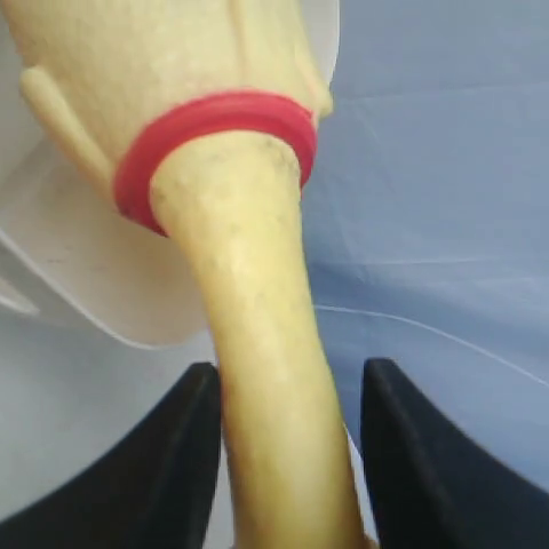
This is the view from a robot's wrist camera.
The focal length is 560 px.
<question>where's the rubber chicken at (187,105) from the tool tip, lateral vertical and depth
[millimeters]</question>
<answer>left: 21, up: 59, forward: 16</answer>
